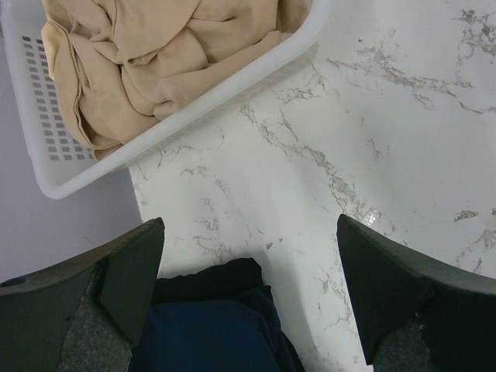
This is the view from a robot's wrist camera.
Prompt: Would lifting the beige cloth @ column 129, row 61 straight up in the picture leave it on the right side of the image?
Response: no

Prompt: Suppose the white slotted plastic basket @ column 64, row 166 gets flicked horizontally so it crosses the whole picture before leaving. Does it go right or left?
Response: right

